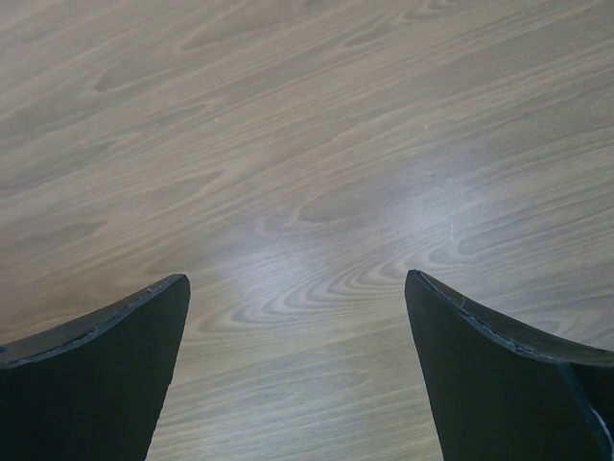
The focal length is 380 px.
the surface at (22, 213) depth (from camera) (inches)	16.0
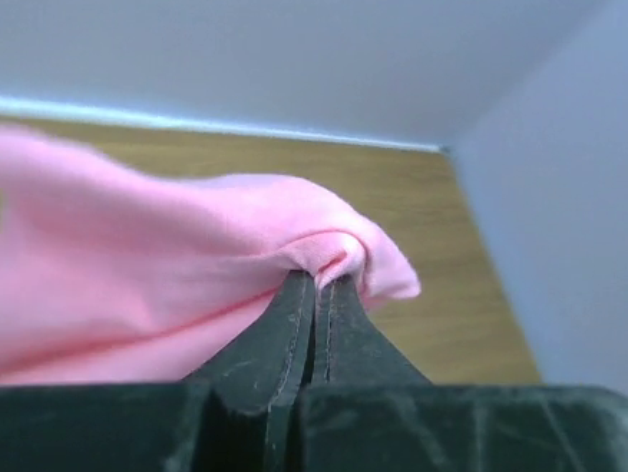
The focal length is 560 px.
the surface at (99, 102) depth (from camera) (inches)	28.8
